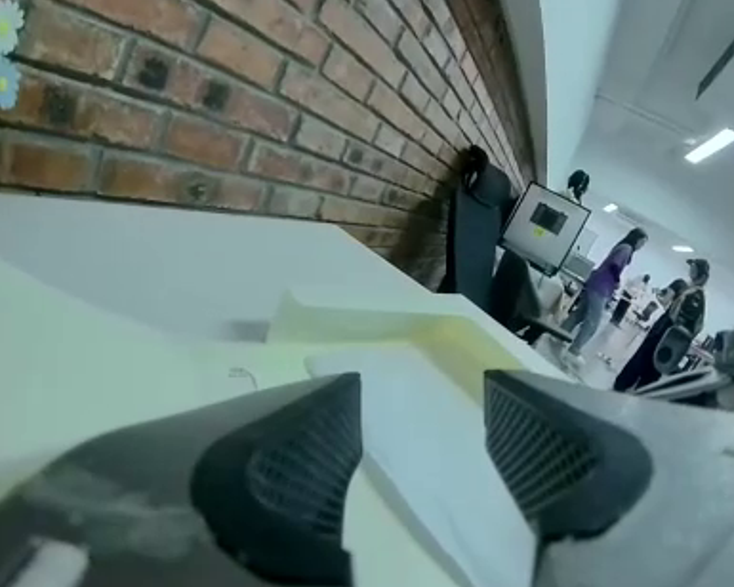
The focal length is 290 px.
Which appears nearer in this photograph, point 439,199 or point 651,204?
point 439,199

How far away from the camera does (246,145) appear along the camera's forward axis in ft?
1.163

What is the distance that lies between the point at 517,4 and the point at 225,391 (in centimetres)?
87.5

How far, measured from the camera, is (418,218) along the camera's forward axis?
34.32 inches

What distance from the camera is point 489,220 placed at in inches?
38.35

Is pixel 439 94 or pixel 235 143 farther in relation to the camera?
pixel 439 94

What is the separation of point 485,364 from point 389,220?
0.557 metres

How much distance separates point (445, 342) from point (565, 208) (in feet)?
5.041

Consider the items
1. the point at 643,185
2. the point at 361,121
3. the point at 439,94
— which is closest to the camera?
the point at 361,121

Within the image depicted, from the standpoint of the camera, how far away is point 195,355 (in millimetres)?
194

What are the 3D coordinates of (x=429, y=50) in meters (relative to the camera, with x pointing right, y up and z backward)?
(0.115, 0.497, -0.446)

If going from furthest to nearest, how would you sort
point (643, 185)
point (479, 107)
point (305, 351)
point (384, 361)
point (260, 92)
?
point (643, 185), point (479, 107), point (260, 92), point (384, 361), point (305, 351)

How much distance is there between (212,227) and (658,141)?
434.6 centimetres

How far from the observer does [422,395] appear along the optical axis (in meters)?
0.262

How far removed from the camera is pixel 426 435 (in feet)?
0.728

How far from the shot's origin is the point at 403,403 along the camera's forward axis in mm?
244

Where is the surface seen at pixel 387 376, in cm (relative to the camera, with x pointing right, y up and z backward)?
(1.8, -7.6, -26.5)

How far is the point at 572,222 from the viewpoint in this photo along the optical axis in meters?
1.316

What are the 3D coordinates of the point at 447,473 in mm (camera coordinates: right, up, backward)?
(53, -134, -196)

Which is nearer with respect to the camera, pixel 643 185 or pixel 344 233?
pixel 344 233

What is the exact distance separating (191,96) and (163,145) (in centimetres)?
6.6

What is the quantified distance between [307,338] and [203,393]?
9.6 centimetres

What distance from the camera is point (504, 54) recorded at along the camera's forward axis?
630mm
